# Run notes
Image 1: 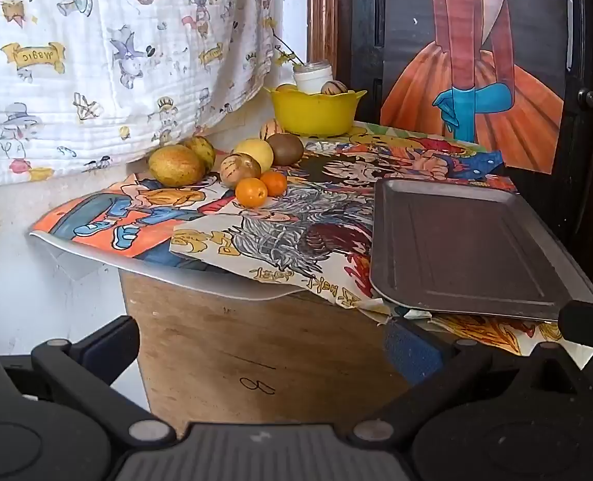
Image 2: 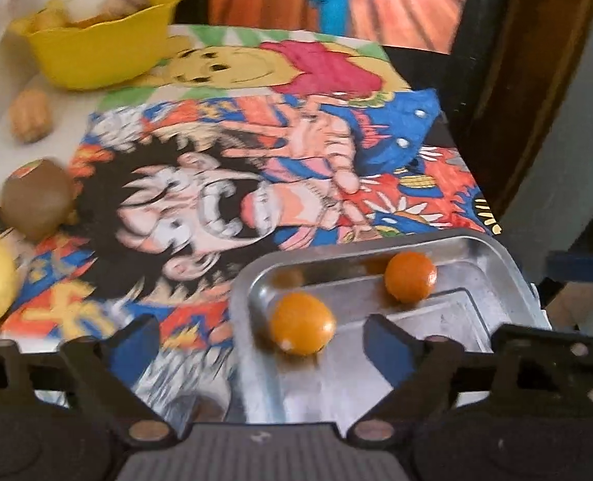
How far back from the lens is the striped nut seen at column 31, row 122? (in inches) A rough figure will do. ~12 in.
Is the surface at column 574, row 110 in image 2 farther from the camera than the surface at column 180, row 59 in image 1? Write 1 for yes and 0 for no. 1
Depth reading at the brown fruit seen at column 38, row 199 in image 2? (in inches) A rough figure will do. ~9 in.
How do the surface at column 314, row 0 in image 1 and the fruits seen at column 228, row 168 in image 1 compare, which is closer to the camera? The fruits seen at column 228, row 168 in image 1.
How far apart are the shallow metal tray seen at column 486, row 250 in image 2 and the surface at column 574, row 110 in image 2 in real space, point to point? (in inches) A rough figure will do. ~24 in.
